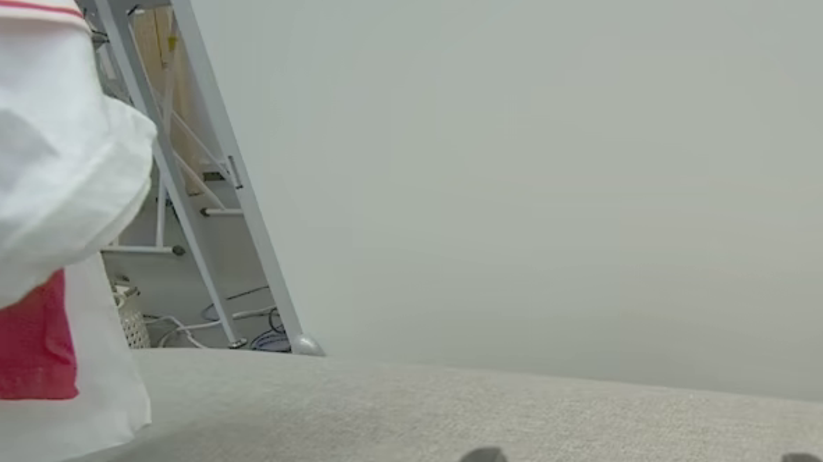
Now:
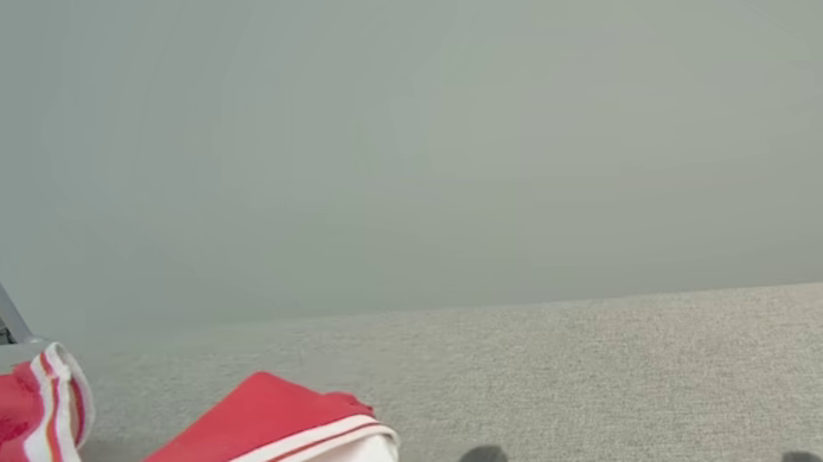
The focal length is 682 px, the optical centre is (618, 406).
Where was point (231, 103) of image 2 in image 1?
[524, 144]
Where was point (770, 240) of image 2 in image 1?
out of view
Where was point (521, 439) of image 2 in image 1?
out of view
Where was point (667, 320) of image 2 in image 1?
out of view
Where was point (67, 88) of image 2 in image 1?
[379, 115]
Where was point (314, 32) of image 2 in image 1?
[619, 82]
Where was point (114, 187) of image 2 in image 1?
[401, 209]
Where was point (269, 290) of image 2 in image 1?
[519, 324]
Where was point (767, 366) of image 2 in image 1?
out of view
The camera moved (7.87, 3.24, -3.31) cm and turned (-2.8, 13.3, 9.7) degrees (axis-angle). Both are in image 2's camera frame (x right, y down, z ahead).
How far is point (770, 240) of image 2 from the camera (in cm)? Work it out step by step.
In image 1: out of view, so can't triangulate
Depth by eye ≈ 62.0 cm
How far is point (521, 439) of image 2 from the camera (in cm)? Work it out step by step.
In image 1: out of view, so can't triangulate
Depth by eye ≈ 28.8 cm
